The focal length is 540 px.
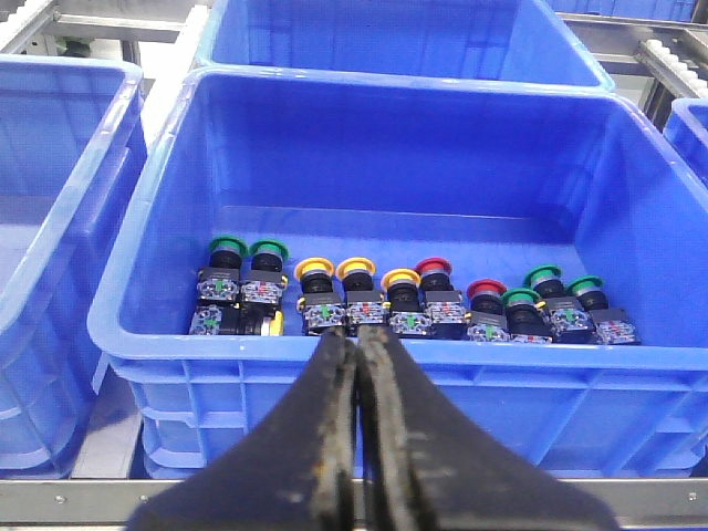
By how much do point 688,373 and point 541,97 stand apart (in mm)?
305

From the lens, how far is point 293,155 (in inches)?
22.20

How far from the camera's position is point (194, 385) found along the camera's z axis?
0.998ft

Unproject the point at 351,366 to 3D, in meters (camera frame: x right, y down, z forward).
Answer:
(-0.001, 0.024, 0.105)

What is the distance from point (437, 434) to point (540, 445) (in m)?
0.34

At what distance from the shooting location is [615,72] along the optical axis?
118.1cm

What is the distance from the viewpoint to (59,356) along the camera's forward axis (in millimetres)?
355

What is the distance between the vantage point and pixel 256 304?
0.47 meters

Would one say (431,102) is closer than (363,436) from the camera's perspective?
No

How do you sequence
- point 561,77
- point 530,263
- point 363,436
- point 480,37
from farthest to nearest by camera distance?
point 480,37 > point 561,77 > point 530,263 > point 363,436

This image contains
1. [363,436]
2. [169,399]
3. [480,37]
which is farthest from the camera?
[480,37]

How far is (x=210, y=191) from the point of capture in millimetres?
555

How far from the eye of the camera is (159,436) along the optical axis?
14.08 inches

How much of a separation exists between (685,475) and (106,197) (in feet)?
1.56

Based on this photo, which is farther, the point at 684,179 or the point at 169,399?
the point at 684,179

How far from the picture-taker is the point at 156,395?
1.051ft

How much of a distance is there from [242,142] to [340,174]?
0.350 ft

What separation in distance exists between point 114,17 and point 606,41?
102.8 centimetres

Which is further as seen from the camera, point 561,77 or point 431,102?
point 561,77

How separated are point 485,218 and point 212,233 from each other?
30.7 centimetres

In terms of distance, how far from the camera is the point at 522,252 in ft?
1.95

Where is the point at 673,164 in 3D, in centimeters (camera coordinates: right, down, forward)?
(26.5, -6.4, 45.5)

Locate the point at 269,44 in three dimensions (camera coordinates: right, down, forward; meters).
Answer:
(-0.126, -0.290, 0.805)
